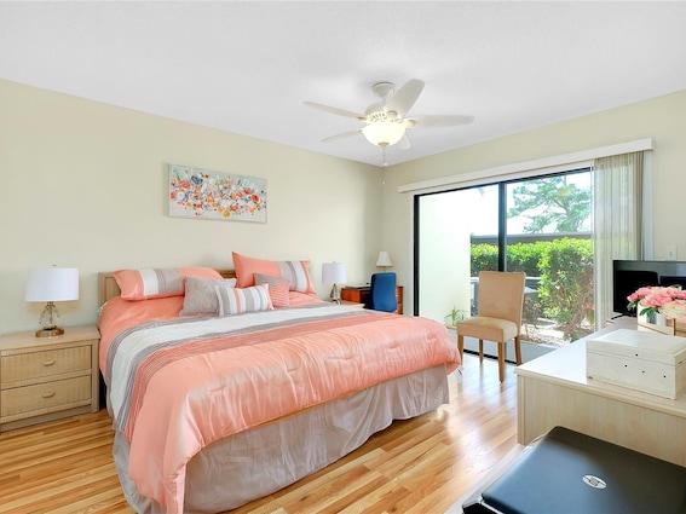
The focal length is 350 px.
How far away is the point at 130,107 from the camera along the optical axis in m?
3.12

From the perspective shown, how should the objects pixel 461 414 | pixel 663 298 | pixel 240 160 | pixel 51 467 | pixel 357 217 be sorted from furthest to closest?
1. pixel 357 217
2. pixel 240 160
3. pixel 461 414
4. pixel 51 467
5. pixel 663 298

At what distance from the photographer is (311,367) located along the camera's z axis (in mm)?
1836

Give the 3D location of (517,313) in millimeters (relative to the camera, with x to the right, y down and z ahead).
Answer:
(1718, 561, 3411)

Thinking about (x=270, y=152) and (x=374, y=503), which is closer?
(x=374, y=503)

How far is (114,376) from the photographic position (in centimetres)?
211

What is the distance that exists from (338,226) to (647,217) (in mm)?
3194

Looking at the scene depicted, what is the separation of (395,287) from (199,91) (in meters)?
2.83

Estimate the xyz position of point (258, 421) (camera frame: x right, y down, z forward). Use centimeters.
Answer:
(-40, 77, 164)

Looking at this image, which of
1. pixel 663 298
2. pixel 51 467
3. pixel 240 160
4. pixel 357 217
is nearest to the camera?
pixel 663 298

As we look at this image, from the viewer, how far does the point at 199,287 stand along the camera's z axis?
9.50 ft

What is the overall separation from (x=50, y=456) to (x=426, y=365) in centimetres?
238

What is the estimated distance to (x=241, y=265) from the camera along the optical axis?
346 centimetres

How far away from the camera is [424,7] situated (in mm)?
1836

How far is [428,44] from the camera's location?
2.14 metres

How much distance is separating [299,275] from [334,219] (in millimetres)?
1183

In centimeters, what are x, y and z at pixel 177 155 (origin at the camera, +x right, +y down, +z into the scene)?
(-162, -99, 342)

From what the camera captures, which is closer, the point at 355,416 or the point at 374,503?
the point at 374,503

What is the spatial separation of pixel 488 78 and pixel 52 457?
12.3 feet

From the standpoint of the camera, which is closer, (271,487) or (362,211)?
(271,487)

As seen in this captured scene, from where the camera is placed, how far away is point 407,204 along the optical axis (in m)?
4.90

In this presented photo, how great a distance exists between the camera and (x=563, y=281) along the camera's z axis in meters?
3.57

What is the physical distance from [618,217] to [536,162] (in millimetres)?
896
